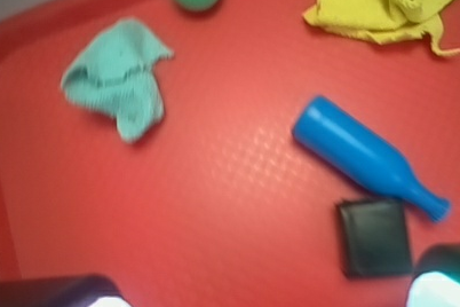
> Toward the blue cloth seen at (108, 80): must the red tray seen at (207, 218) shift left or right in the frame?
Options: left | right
left
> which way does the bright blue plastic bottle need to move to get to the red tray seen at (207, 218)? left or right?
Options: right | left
left
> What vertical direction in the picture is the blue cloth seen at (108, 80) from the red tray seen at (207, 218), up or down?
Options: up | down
up
